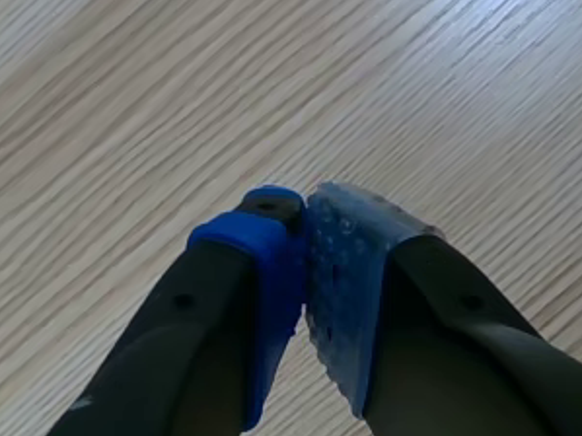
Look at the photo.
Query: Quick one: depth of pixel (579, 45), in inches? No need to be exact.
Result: 7 in
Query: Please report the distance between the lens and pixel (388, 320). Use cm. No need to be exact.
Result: 10 cm
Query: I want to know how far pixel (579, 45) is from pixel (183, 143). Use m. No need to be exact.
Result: 0.10 m
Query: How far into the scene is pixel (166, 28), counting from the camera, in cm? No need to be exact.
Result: 22 cm
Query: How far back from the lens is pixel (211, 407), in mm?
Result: 88 mm
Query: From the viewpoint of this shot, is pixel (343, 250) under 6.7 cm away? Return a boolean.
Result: False
